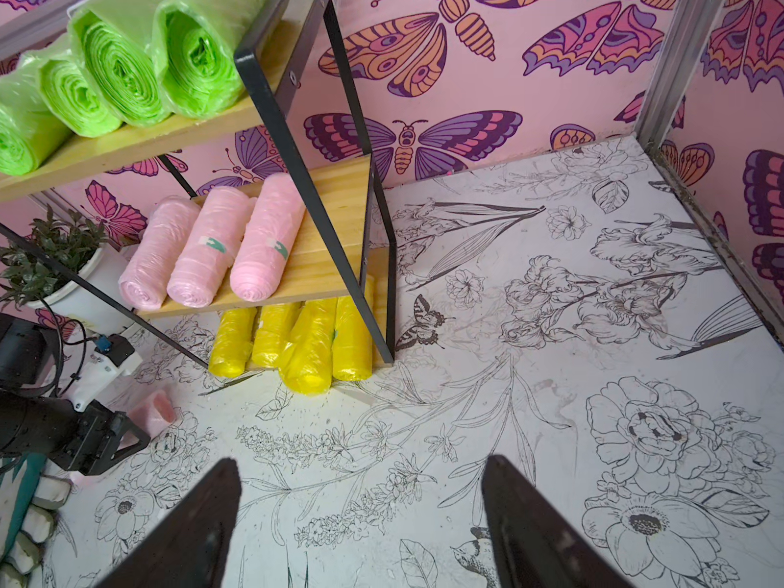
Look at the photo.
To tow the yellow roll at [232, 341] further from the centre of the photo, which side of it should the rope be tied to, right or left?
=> left
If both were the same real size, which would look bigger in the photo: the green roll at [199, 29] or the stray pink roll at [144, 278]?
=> the green roll
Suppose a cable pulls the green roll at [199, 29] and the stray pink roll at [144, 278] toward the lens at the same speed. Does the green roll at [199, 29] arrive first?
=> yes
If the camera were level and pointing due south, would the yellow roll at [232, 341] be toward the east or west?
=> east
